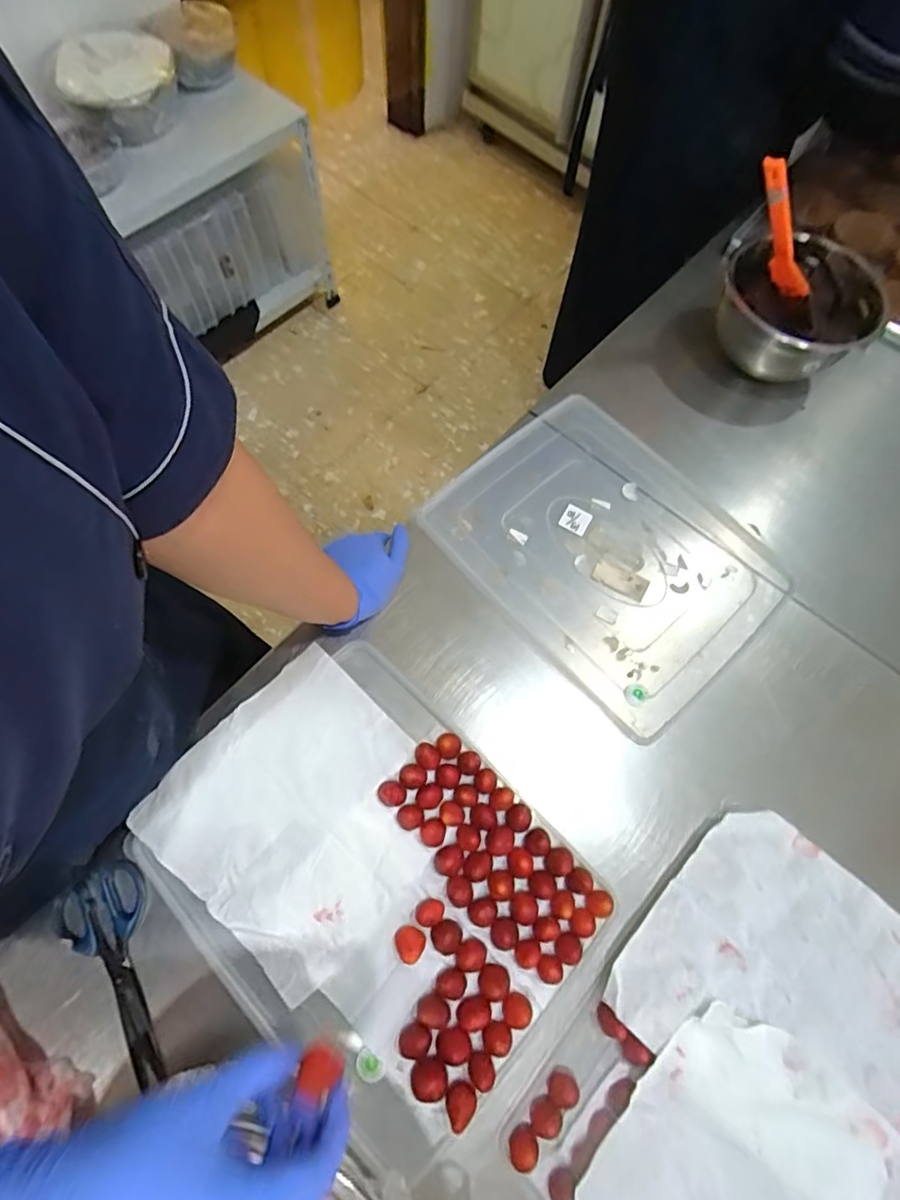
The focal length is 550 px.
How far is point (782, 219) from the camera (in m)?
0.599
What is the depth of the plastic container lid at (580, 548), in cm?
62.7
